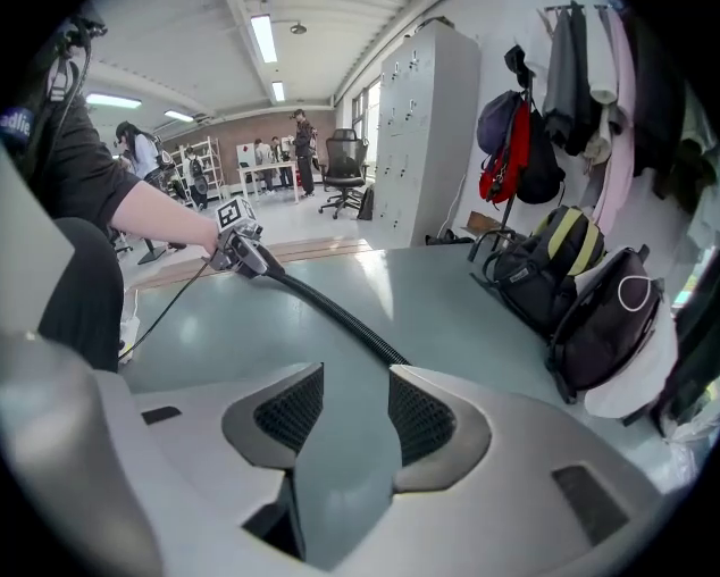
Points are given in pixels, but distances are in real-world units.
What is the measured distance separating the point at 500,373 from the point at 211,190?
679.9 centimetres

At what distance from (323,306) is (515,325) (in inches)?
25.57

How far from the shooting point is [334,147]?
203.6 cm

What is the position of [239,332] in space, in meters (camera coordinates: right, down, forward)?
(-0.344, 0.127, 0.428)

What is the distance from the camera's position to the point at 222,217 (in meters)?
0.29

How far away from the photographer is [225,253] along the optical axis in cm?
30.5

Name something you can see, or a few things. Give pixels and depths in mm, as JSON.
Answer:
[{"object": "hose", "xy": [338, 318], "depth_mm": 473}]

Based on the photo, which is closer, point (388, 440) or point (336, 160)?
point (388, 440)

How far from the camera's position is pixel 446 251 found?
858 millimetres

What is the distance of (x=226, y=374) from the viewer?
33.3 cm

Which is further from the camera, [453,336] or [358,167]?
[358,167]

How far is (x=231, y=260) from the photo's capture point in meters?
0.32

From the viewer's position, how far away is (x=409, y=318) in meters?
0.50

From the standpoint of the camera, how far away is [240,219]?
0.954 ft

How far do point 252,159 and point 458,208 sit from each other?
554.4cm

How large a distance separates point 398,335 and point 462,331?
0.664 feet

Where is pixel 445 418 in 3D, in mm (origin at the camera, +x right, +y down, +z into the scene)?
(34, 51, 55)

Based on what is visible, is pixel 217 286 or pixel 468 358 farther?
pixel 217 286
